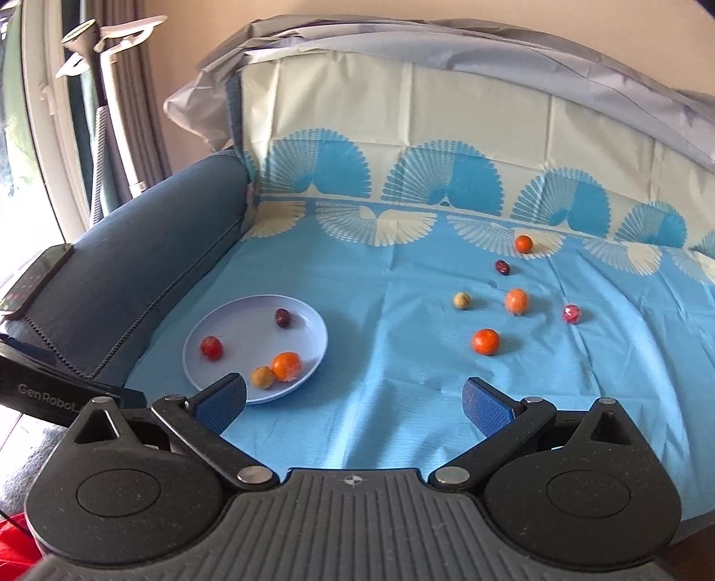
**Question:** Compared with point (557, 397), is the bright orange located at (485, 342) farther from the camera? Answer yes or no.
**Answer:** yes

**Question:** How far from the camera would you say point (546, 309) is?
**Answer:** That's 48.1 cm.

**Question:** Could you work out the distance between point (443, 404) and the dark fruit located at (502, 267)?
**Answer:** 30.5 cm or so.

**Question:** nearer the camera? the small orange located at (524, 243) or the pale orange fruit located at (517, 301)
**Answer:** The pale orange fruit is closest.

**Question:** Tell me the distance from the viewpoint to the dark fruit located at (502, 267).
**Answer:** 55.2 cm.

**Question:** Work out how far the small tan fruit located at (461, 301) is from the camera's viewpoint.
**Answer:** 48.7 cm, roughly.

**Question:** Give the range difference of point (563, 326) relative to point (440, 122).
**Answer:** My estimate is -18.3 cm.

